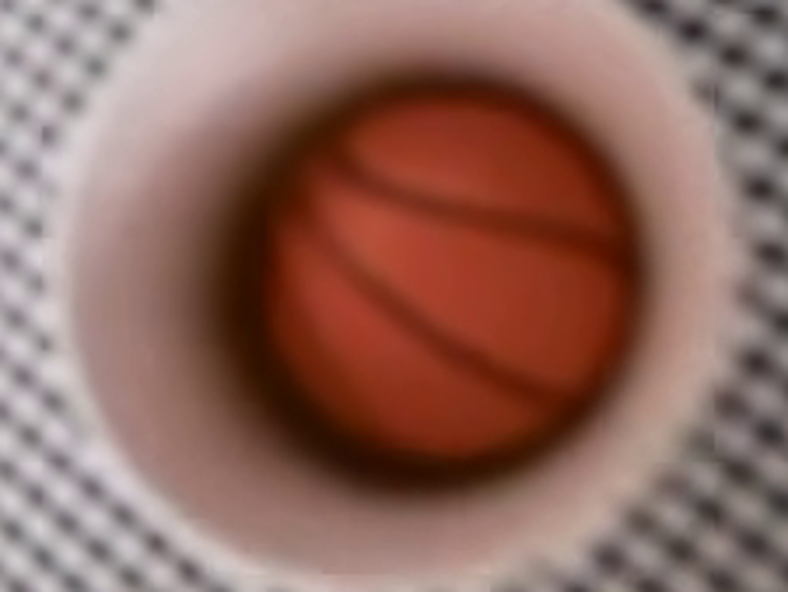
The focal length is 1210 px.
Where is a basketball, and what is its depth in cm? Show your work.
Location: (450, 267)
Endpoints: (243, 276), (639, 276)
Span in the image = 639 − 243 = 396 px
Actual span ≈ 6.9 cm
Distance from the camera = focal length × actual span / span in the image = 1210 × 6.9 / 396 = 21.1 cm
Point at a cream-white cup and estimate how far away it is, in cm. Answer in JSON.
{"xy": [166, 359], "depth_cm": 19.5}
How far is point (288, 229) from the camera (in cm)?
21.2
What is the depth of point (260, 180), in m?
0.214
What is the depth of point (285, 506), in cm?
18.5
